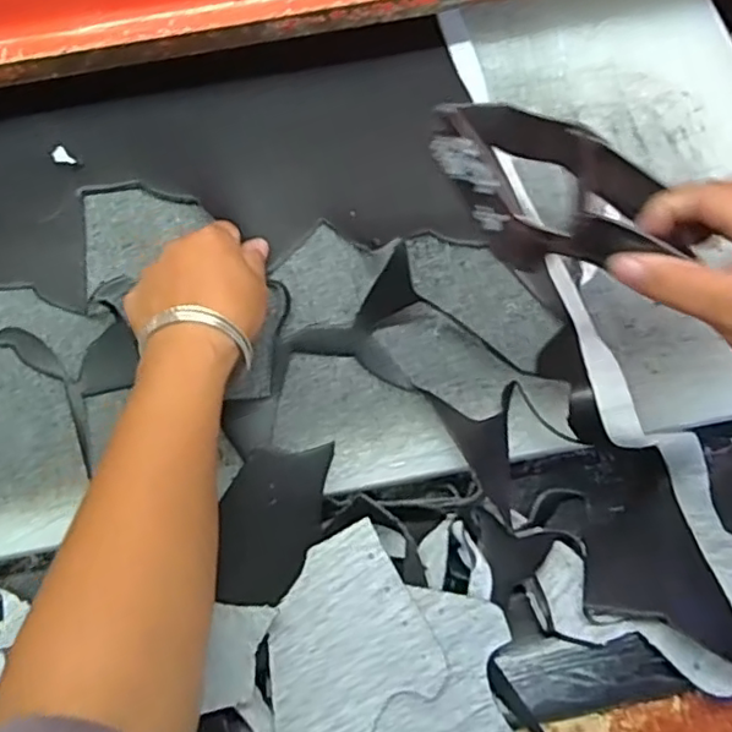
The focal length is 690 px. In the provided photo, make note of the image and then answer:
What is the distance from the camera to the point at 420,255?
49.3 cm

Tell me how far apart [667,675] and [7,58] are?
1.891ft

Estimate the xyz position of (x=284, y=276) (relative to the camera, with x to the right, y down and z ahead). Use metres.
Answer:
(-0.058, -0.065, 0.482)

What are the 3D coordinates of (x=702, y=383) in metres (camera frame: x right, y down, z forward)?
(0.218, 0.009, 0.479)

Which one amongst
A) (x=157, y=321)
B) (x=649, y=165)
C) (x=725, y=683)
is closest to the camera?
(x=157, y=321)

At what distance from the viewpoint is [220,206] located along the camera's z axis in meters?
0.495

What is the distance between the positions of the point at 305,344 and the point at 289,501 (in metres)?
0.100

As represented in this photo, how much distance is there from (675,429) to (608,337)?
2.77 inches

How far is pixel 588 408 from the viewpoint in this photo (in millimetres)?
417

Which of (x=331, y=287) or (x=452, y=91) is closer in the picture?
(x=331, y=287)

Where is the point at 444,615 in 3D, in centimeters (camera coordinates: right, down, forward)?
(4.4, 14.4, 43.2)

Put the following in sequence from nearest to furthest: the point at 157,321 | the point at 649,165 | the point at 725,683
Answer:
the point at 157,321
the point at 725,683
the point at 649,165

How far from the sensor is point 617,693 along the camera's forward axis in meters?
0.444

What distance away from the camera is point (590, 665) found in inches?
17.55

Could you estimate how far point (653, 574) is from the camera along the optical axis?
46.8cm

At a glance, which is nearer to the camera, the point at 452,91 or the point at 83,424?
the point at 83,424

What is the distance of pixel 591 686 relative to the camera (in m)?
0.443

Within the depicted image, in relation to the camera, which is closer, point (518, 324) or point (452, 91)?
point (518, 324)

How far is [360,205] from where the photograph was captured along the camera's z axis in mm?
528

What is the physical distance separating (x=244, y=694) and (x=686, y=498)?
30.7 centimetres

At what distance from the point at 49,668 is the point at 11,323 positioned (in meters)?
0.255

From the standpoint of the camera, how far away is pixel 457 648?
430 millimetres

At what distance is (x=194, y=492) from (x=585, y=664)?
10.22 inches
